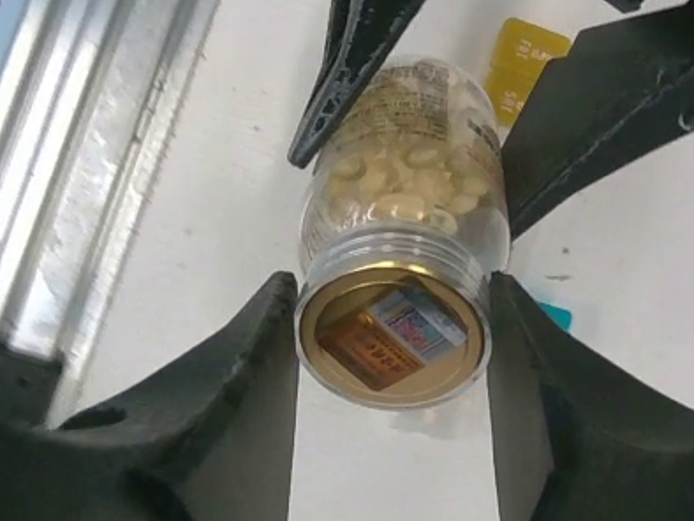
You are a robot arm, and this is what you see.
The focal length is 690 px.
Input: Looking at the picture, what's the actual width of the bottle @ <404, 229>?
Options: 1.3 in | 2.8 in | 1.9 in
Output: 1.9 in
